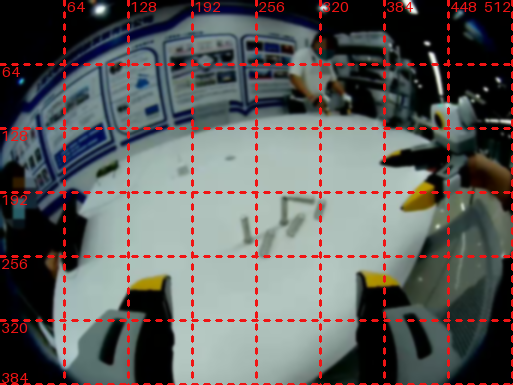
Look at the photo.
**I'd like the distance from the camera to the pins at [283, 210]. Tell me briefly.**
The camera is 29.3cm from the pins at [283, 210].

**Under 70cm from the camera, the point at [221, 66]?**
no

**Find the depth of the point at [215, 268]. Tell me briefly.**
That's 24.7cm.

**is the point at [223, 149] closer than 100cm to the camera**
yes

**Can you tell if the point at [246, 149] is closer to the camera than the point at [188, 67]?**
yes

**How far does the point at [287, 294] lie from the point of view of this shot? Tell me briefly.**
Roughly 20.5cm.

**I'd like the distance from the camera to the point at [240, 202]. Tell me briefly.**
Roughly 37.6cm.

